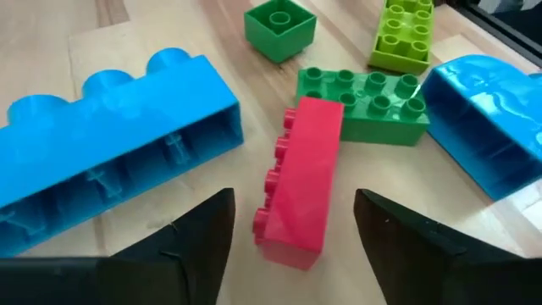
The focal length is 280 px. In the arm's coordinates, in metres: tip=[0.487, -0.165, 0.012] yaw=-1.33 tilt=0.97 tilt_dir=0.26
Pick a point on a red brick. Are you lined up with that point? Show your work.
Red brick: pixel (301, 183)
Spot straight below the gripper: (298, 202)
Offset right in the image ≈ 0.000 m
Offset up in the image ≈ 0.001 m
Image right, in the arm's axes = (cos(yaw), sin(yaw)) = (cos(-1.33), sin(-1.33)) = (0.238, -0.971)
Image up, in the arm's axes = (-sin(yaw), cos(yaw)) = (0.971, 0.238)
Move = offset right × image right + offset up × image up = 0.000 × (0.238, -0.971) + 0.001 × (0.971, 0.238) = (0.001, 0.000) m
Goal = tip + move = (0.487, -0.165) + (0.001, 0.000) = (0.488, -0.165) m
Length of the move = √(0.001² + 0.000²) = 0.001 m
Lined up (within 0.02 m)? 0.001 < 0.02, so yes
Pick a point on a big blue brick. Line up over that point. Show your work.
Big blue brick: pixel (111, 152)
Spot straight below the gripper: (298, 202)
Offset right in the image ≈ -0.071 m
Offset up in the image ≈ 0.012 m
Image right, in the arm's axes = (cos(yaw), sin(yaw)) = (cos(-1.33), sin(-1.33)) = (0.238, -0.971)
Image up, in the arm's axes = (-sin(yaw), cos(yaw)) = (0.971, 0.238)
Move = offset right × image right + offset up × image up = -0.071 × (0.238, -0.971) + 0.012 × (0.971, 0.238) = (-0.005, 0.072) m
Goal = tip + move = (0.487, -0.165) + (-0.005, 0.072) = (0.482, -0.093) m
Length of the move = √((-0.005)² + 0.072²) = 0.072 m
Lined up already (within 0.02 m)? 0.072 ≥ 0.02, so no
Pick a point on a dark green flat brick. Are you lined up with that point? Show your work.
Dark green flat brick: pixel (364, 107)
Spot straight below the gripper: (298, 202)
Offset right in the image ≈ 0.034 m
Offset up in the image ≈ 0.048 m
Image right, in the arm's axes = (cos(yaw), sin(yaw)) = (cos(-1.33), sin(-1.33)) = (0.238, -0.971)
Image up, in the arm's axes = (-sin(yaw), cos(yaw)) = (0.971, 0.238)
Move = offset right × image right + offset up × image up = 0.034 × (0.238, -0.971) + 0.048 × (0.971, 0.238) = (0.055, -0.022) m
Goal = tip + move = (0.487, -0.165) + (0.055, -0.022) = (0.542, -0.187) m
Length of the move = √(0.055² + (-0.022)²) = 0.059 m
Lined up (within 0.02 m)? 0.059 ≥ 0.02, so no
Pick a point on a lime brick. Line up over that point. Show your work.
Lime brick: pixel (402, 34)
Spot straight below the gripper: (298, 202)
Offset right in the image ≈ 0.068 m
Offset up in the image ≈ 0.107 m
Image right, in the arm's axes = (cos(yaw), sin(yaw)) = (cos(-1.33), sin(-1.33)) = (0.238, -0.971)
Image up, in the arm's axes = (-sin(yaw), cos(yaw)) = (0.971, 0.238)
Move = offset right × image right + offset up × image up = 0.068 × (0.238, -0.971) + 0.107 × (0.971, 0.238) = (0.120, -0.041) m
Goal = tip + move = (0.487, -0.165) + (0.120, -0.041) = (0.607, -0.206) m
Length of the move = √(0.120² + (-0.041)²) = 0.127 m
Lined up already (within 0.02 m)? 0.127 ≥ 0.02, so no
